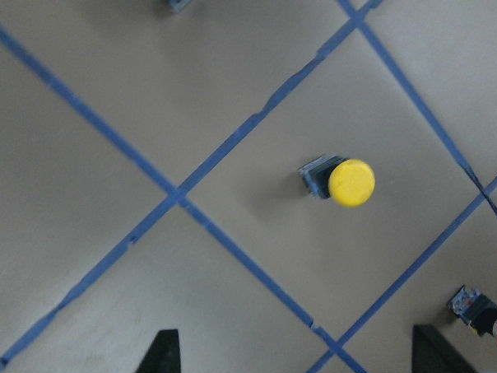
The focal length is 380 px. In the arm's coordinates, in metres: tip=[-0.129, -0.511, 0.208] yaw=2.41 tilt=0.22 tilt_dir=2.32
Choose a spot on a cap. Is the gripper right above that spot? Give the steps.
Cap: pixel (351, 180)
Spot straight below the gripper: (230, 236)
Error right in the image ≈ 0.086 m
Error up in the image ≈ 0.056 m
Image right, in the arm's axes = (cos(yaw), sin(yaw)) = (cos(2.41), sin(2.41)) = (-0.744, 0.668)
Image up, in the arm's axes = (-sin(yaw), cos(yaw)) = (-0.668, -0.744)
Move = error right × image right + error up × image up = 0.086 × (-0.744, 0.668) + 0.056 × (-0.668, -0.744) = (-0.101, 0.016) m
Target = tip + move = (-0.129, -0.511) + (-0.101, 0.016) = (-0.230, -0.495) m
Distance to move = √((-0.101)² + 0.016²) = 0.102 m
Lined up (within 0.02 m)? 0.102 ≥ 0.02, so no
